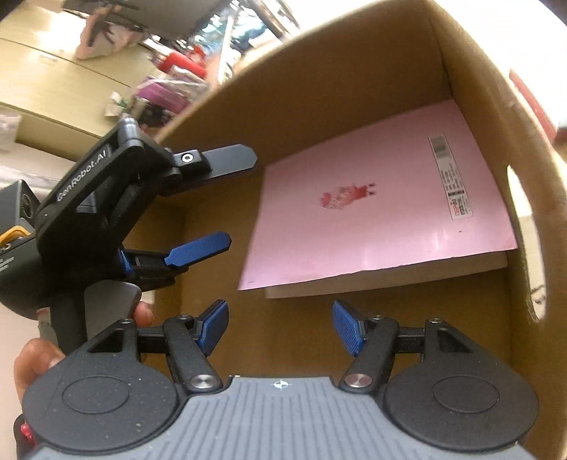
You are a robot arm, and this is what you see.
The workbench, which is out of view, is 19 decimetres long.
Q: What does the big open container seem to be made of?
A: Brown cardboard
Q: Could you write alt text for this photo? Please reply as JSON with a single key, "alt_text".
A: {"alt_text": "A black gripper with blue-tipped fingers reaches into an open cardboard box holding a flat pink item."}
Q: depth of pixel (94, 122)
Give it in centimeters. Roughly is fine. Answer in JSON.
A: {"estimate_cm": 80}
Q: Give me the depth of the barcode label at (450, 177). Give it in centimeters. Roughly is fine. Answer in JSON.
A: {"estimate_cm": 14}
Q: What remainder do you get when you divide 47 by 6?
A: Dividing 47 by 6 leaves a remainder of 5.
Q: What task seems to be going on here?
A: Packing or unpacking a box
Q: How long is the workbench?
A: The workbench is 19 decimetres long.
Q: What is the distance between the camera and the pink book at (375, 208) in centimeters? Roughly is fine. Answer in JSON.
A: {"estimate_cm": 17}
